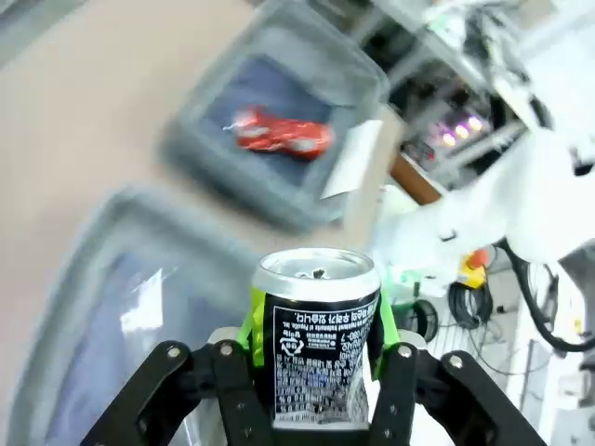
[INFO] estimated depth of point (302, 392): 11.1 centimeters
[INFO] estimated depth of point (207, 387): 10.6 centimeters
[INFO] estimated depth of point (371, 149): 55.8 centimeters
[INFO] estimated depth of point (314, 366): 11.1 centimeters
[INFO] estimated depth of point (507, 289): 79.7 centimeters
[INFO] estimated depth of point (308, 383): 11.1 centimeters
